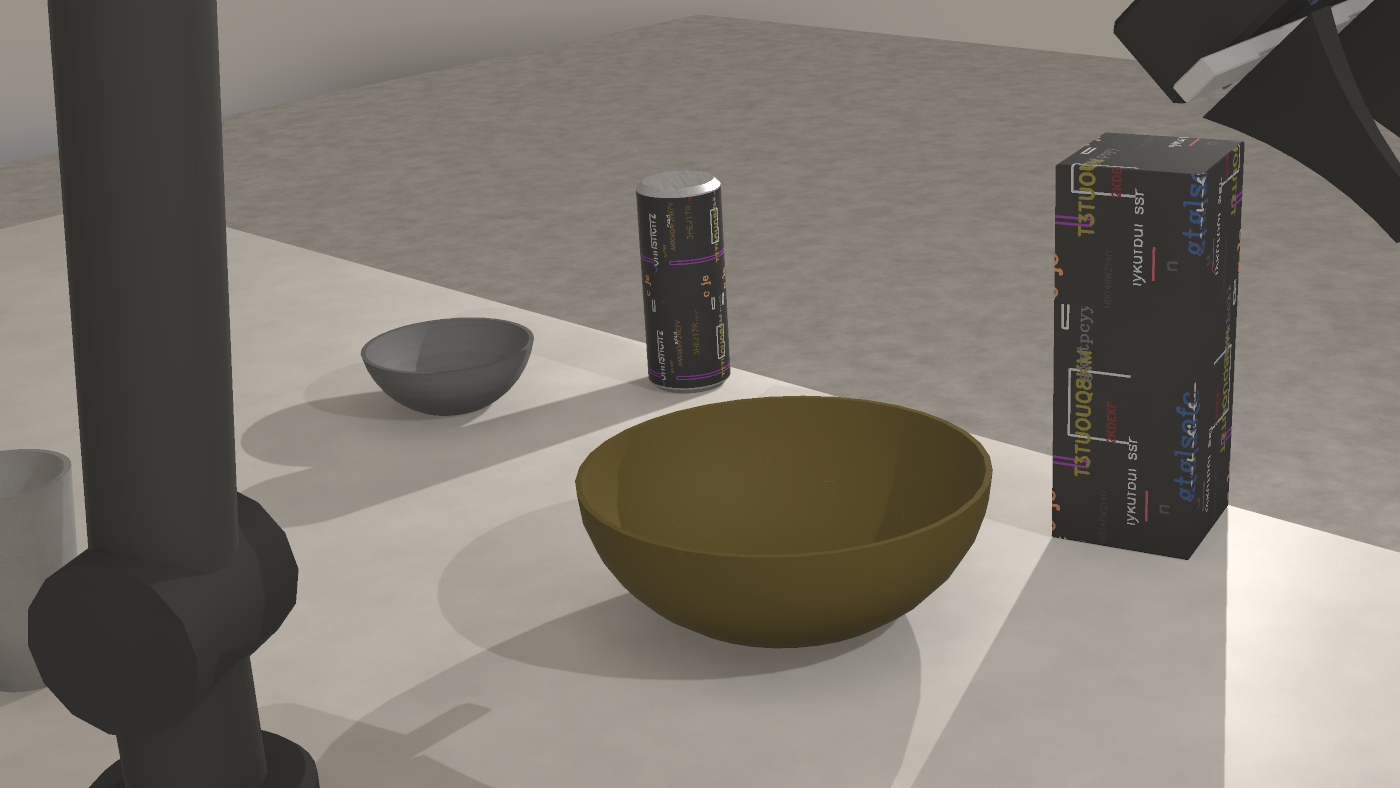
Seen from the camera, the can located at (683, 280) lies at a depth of 118.1 centimeters.
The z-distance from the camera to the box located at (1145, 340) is 91.8 centimeters.
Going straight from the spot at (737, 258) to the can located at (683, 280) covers 297.6 centimeters.
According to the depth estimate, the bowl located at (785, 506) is 98.3 centimeters from the camera.
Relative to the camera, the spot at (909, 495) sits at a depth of 95.8 centimeters.
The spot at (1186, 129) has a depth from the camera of 506.5 centimeters.
